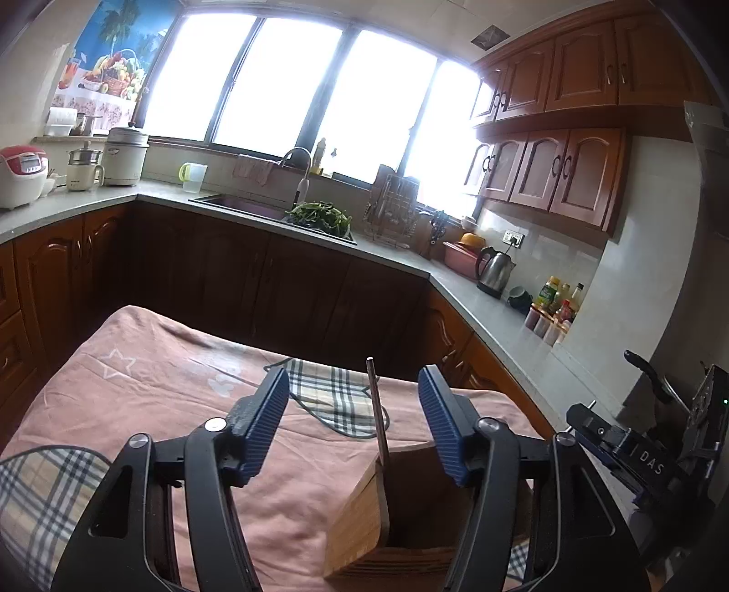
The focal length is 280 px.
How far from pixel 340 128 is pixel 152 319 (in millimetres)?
1689

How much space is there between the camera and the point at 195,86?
1324 mm

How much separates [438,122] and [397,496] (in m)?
2.086

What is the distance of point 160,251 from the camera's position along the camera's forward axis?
1064mm

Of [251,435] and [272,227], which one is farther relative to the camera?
[272,227]

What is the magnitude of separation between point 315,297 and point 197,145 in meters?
1.352

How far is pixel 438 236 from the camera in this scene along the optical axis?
4.955 ft

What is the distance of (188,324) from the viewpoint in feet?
4.004

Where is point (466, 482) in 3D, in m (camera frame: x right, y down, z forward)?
(0.034, 0.054, 0.065)

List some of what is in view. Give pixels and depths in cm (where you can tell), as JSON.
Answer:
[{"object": "thin metal chopstick", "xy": [377, 412]}, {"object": "wooden utensil holder", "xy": [360, 515], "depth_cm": 14.9}]

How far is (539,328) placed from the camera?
35.99 inches

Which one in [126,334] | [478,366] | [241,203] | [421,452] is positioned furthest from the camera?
[241,203]

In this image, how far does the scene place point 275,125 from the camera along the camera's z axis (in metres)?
1.546

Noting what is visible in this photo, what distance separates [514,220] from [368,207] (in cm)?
90.1

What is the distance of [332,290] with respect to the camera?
3.997 ft

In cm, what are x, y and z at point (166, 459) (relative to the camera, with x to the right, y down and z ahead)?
(-5.5, 4.8, 6.0)

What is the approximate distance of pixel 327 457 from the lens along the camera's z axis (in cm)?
29.2

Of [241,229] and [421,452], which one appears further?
[241,229]
